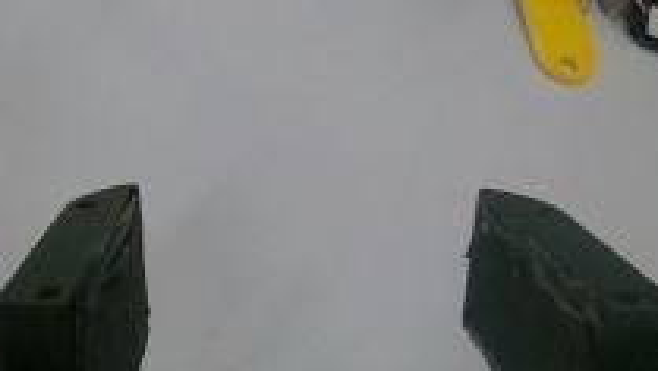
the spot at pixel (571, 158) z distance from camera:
23.2 cm
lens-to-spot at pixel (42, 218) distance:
18.0 cm
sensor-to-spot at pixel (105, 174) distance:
19.1 cm
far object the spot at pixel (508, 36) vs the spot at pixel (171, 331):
The spot at pixel (508, 36)
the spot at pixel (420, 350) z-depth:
18.7 cm
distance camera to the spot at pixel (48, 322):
7.3 cm
